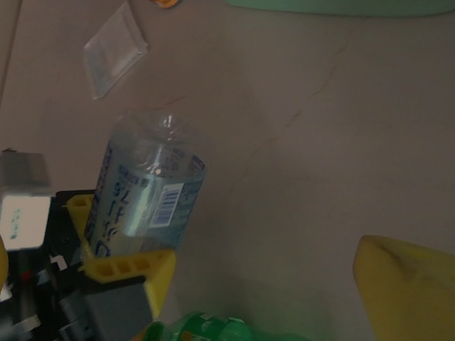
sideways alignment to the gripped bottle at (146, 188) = Left by 0.7 in
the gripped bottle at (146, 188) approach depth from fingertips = 3.7 in
